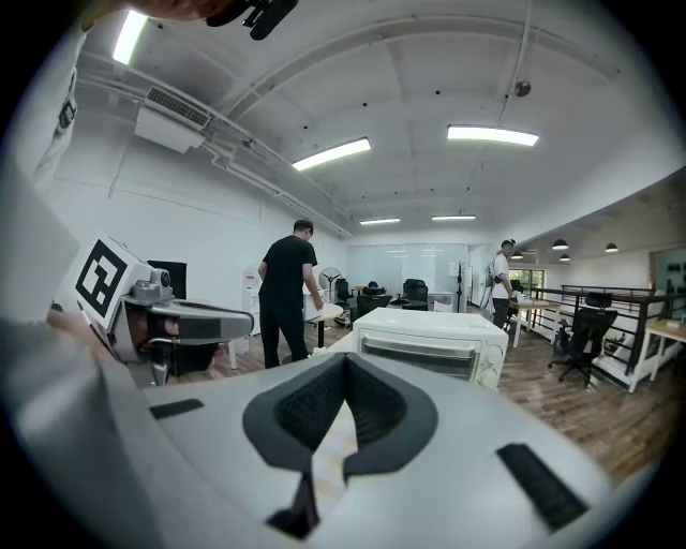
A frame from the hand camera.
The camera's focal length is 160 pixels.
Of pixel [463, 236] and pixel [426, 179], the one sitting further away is pixel [463, 236].
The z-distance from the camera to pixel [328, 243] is 5.50 m.
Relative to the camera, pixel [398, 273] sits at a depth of 5.35 m.
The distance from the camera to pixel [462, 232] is 4.54 m.
